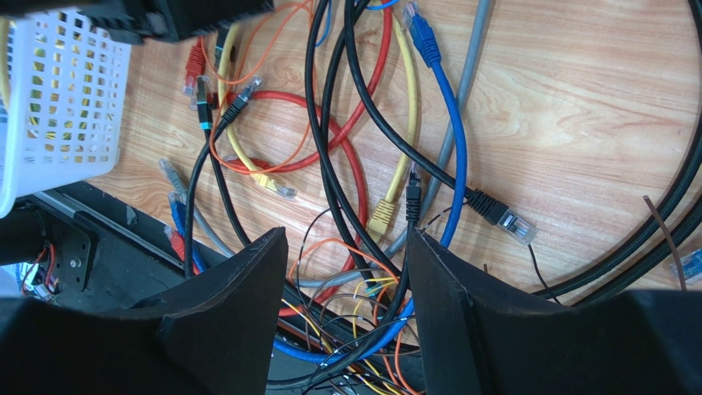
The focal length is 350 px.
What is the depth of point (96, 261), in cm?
39.0
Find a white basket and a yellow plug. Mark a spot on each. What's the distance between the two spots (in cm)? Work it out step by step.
White basket: pixel (69, 63), depth ≈ 28.7 cm
Yellow plug: pixel (379, 223), depth ≈ 24.2 cm
Difference across the image ≈ 28.0 cm
Depth difference = 28.7 − 24.2 = 4.5 cm
Distance = √(difference across the image² + depth difference²) = √(28.0² + 4.5²) = 28.4 cm
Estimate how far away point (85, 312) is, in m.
0.041
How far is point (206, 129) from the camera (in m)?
0.292
